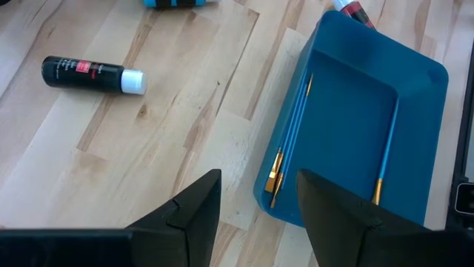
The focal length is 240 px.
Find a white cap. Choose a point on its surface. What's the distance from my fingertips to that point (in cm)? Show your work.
Where the fingertips would meet: pixel (261, 178), depth ≈ 11.0 cm
White cap: pixel (133, 81), depth ≈ 26.6 cm
Ahead = object depth - fingertip depth = 26.6 - 11.0 = 15.6 cm
Right of the fingertips ≈ -12.7 cm
Down from the fingertips ≈ -7.9 cm
Straight-line distance = √(ahead² + right² + down²) = √(15.6² + (-12.7)² + (-7.9)²) = 21.6 cm
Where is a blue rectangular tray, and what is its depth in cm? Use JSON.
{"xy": [355, 110], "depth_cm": 34.6}
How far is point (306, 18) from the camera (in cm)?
36.0
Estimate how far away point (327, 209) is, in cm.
7.8
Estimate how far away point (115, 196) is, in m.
0.267
